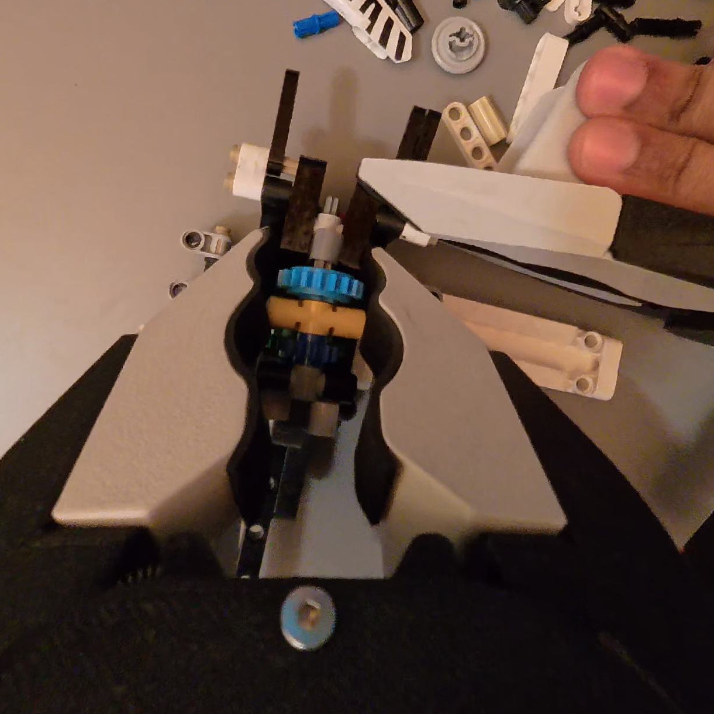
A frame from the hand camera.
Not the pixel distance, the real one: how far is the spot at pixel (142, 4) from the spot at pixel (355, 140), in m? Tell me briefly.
Looks like 0.084 m.
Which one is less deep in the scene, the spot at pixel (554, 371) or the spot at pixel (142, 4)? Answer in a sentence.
The spot at pixel (142, 4) is nearer.
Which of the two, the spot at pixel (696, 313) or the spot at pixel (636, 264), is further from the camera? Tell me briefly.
Probably the spot at pixel (696, 313).
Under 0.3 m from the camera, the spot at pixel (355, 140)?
Yep.
